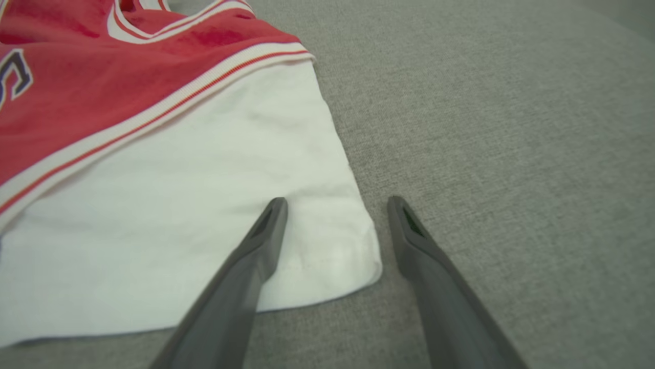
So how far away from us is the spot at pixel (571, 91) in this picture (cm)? 12.4 cm.
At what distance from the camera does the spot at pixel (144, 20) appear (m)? 0.183 m.
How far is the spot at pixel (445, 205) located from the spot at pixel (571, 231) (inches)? 1.8 in.
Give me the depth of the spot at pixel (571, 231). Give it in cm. 8.8 cm.
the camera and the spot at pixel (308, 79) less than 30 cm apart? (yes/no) Yes.
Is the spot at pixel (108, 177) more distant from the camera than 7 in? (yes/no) No.
